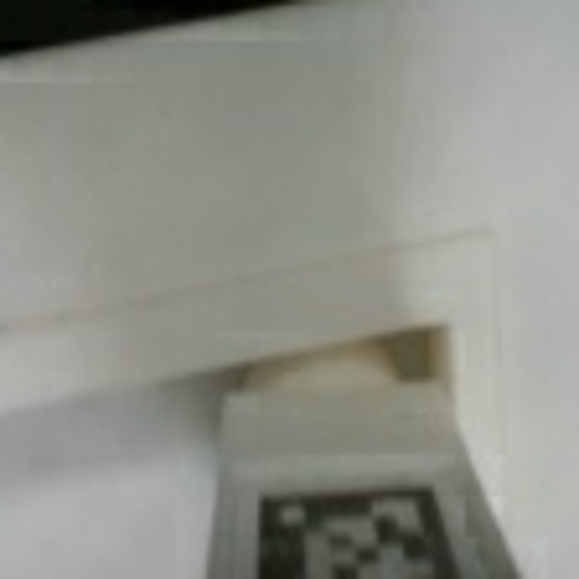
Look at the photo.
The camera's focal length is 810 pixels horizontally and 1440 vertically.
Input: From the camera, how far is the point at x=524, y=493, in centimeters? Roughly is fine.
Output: Somewhere near 12 cm.
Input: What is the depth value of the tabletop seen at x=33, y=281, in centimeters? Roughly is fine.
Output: Somewhere near 11 cm.
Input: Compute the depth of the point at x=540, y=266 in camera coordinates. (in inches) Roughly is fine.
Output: 4 in, roughly.
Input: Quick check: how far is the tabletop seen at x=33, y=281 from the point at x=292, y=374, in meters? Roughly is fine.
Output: About 0.04 m, straight-line.
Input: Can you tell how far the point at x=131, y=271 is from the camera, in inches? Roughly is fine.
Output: It's 4 in away.
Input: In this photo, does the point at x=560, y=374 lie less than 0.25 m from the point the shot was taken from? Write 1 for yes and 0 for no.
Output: 1
